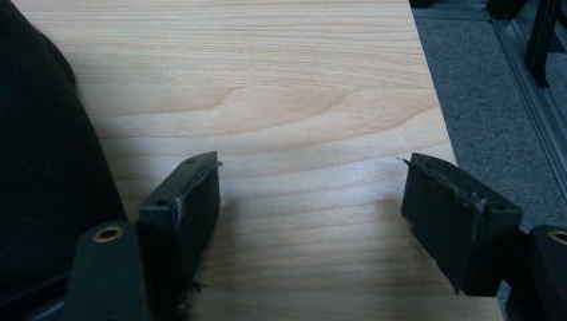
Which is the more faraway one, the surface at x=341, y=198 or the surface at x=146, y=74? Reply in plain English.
Farther: the surface at x=146, y=74
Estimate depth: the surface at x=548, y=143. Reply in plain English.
Estimated at 85 cm.
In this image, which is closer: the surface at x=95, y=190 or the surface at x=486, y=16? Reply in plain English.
It's the surface at x=95, y=190.
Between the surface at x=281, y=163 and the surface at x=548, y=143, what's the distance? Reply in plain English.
~107 cm
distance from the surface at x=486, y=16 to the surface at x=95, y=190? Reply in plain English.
Straight line: 140 cm.
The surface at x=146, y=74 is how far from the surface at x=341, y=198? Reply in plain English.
They're about 11 cm apart.
